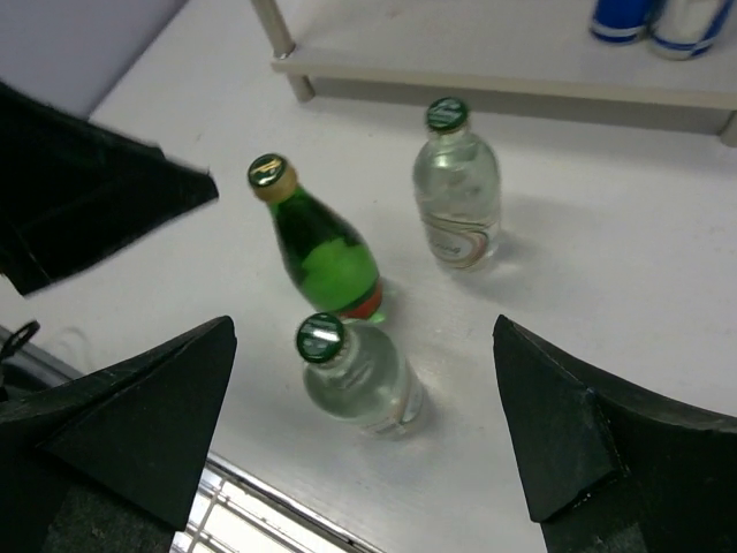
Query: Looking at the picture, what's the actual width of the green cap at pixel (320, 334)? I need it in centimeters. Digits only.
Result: 2.6
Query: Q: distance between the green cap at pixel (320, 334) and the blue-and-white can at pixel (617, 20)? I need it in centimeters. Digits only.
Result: 37.9
